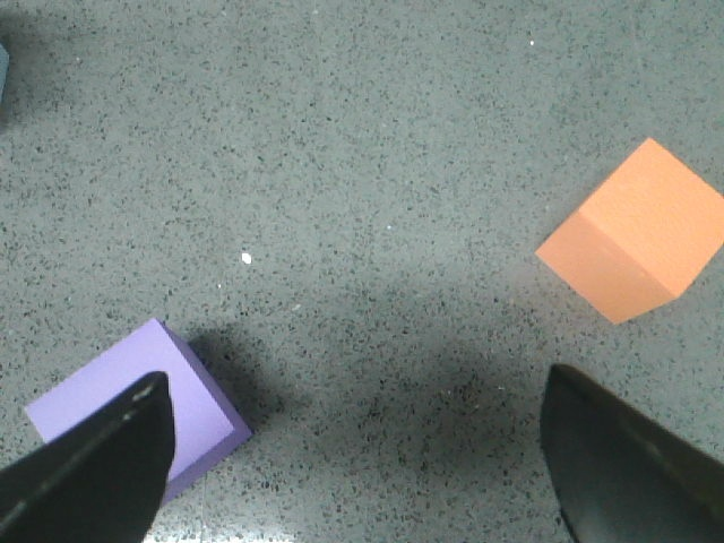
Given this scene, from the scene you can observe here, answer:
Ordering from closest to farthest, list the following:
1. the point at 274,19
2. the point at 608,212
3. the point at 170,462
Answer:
the point at 170,462
the point at 608,212
the point at 274,19

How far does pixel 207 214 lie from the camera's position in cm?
32.1

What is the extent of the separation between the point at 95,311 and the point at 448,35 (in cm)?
27.8

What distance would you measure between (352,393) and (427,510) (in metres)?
0.068

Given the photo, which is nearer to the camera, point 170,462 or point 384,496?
point 170,462

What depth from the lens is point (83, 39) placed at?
35.4 cm

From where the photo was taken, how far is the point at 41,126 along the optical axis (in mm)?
332

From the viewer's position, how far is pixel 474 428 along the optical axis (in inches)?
11.53

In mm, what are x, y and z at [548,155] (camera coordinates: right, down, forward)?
(118, -64, 349)

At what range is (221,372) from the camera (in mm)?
293

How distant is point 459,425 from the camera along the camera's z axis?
0.960 feet

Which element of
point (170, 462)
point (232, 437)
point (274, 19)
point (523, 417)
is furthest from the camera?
point (274, 19)

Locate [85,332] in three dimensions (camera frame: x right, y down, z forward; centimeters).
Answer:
(-14.4, 3.9, 29.5)

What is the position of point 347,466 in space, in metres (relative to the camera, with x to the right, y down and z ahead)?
(-0.005, 0.105, 0.283)

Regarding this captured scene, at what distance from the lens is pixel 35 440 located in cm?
27.7

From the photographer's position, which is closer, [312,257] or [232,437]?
[232,437]

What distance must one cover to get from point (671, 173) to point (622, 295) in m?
0.065

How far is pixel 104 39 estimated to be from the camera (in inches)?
13.97

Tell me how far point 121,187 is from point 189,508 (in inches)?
7.03

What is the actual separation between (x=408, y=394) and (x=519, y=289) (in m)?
0.088

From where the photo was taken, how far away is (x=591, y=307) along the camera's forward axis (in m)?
0.318

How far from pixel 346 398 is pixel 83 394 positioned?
0.126 m

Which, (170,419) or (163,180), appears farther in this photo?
(163,180)
